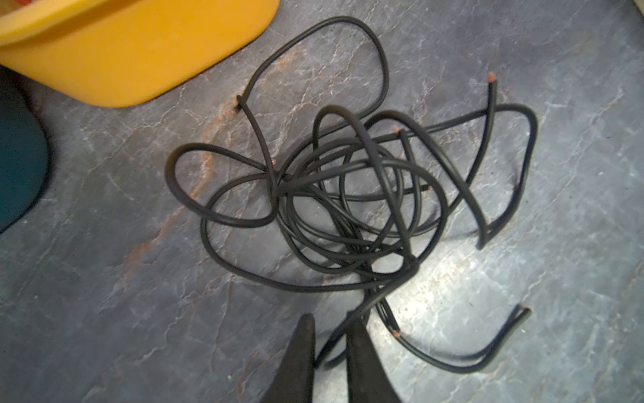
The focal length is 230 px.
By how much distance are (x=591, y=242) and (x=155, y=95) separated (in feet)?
0.896

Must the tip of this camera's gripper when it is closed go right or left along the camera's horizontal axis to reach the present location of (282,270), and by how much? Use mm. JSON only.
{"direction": "left", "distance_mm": 24}

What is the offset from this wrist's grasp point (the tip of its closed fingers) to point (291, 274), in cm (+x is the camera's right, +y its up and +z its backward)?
(-1.9, 1.1, -3.4)

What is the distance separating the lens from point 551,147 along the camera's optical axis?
14.4 cm

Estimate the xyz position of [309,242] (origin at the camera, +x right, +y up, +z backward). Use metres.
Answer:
(-0.009, -0.023, -0.124)

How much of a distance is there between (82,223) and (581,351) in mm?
292

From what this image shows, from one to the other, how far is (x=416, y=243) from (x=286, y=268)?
7.6 cm

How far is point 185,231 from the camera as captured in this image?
129 millimetres

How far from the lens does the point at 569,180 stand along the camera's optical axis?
0.142 m

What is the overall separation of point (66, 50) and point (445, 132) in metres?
0.184

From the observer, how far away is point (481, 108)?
0.479ft

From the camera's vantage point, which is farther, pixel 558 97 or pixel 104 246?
pixel 558 97

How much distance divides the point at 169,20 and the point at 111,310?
14.0 cm

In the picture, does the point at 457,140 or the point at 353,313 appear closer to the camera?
the point at 353,313

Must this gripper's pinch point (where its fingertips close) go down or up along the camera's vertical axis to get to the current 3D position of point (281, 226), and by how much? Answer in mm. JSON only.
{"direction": "up", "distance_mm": 36}

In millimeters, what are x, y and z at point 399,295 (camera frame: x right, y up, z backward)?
(42, -51, -129)

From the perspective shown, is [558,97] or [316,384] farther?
[558,97]

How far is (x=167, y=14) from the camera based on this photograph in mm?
95

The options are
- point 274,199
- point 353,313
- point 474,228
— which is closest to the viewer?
point 353,313

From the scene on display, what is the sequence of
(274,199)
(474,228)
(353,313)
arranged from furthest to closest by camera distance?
1. (474,228)
2. (274,199)
3. (353,313)

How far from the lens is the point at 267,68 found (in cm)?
14.4

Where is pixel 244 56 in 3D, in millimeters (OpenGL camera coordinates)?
(-52, 85, -145)

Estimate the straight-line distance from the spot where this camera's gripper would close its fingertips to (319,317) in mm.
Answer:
34

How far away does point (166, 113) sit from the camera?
13.8 cm

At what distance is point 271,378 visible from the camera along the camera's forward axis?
0.121 meters

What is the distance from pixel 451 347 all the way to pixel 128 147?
8.48 inches

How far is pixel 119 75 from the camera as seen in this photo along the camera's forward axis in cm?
10.8
